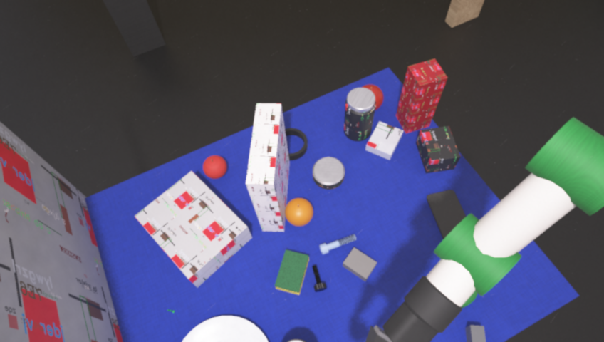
From the viewpoint of this photo, the block located at <359, 264> is 969 millimeters away.
From the viewpoint of this photo, the point at <491, 87> is 2290 millimeters away.
From the viewpoint of this photo, the point at <303, 100> is 2307 millimeters away.
From the viewpoint of this photo, the point at <468, 16> is 2507 millimeters away.
From the viewpoint of this photo, the can located at <328, 172> is 1082 millimeters away.
